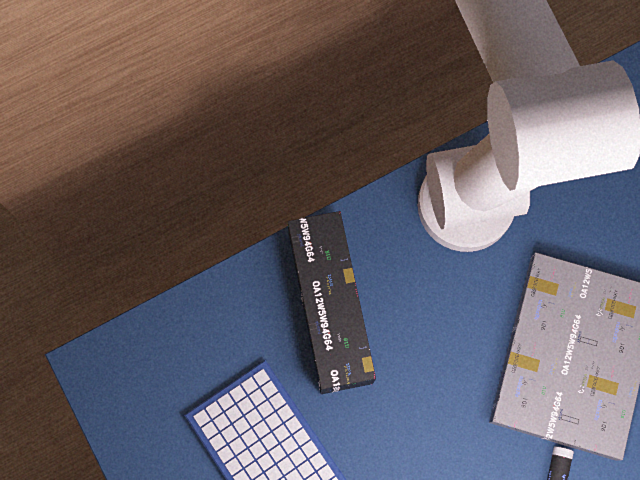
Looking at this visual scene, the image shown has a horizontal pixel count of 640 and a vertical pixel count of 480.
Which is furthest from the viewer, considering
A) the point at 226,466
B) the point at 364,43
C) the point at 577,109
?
the point at 364,43

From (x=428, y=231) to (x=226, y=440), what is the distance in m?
0.396

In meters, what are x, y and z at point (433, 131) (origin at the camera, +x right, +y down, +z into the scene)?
(0.258, -0.247, 2.380)

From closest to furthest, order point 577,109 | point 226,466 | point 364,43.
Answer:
1. point 577,109
2. point 226,466
3. point 364,43

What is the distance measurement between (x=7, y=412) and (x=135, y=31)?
3.444 ft

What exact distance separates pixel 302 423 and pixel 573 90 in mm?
648

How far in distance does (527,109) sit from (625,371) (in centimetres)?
60.2

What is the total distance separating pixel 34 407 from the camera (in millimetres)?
2227

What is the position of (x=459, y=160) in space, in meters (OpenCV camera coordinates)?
(0.177, -0.101, 1.331)

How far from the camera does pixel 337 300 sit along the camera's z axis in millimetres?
1367

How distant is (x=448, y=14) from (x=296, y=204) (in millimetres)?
535

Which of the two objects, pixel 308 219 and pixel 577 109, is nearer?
pixel 577 109

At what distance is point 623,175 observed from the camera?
4.881ft

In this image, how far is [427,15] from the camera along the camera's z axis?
2069mm

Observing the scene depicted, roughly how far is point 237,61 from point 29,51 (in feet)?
1.513

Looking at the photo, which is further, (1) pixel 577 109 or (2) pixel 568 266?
(2) pixel 568 266

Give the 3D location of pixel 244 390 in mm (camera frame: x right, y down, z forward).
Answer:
(-101, 201, 1398)

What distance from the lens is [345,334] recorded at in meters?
1.357

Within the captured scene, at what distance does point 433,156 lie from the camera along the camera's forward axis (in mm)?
1344

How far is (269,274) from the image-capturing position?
1449 mm

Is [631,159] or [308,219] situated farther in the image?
[308,219]

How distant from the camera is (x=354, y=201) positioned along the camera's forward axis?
58.07 inches

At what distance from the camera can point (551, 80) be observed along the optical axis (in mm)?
929
